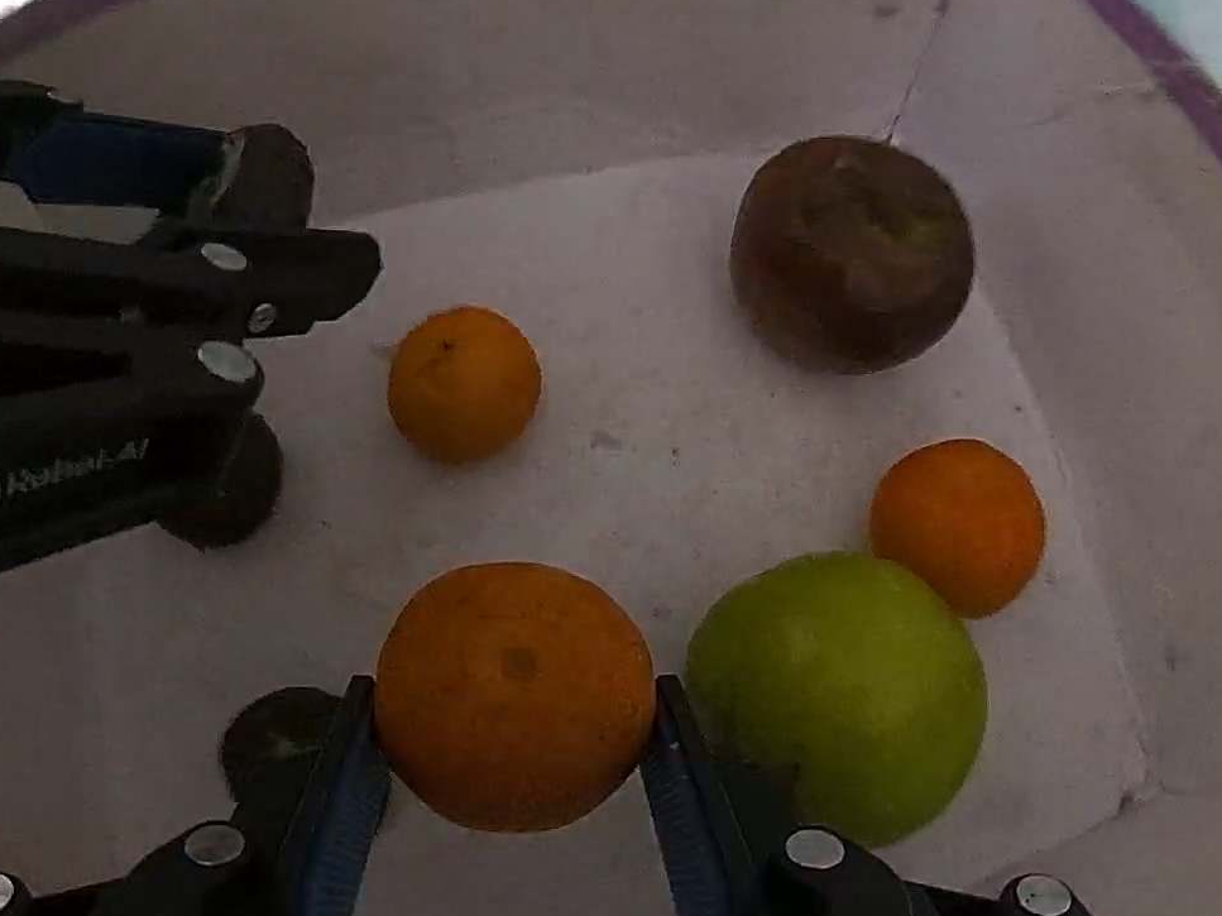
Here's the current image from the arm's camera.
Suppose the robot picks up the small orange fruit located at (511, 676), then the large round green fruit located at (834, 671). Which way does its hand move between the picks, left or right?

right

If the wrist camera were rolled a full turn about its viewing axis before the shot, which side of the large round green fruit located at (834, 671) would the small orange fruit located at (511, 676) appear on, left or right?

left

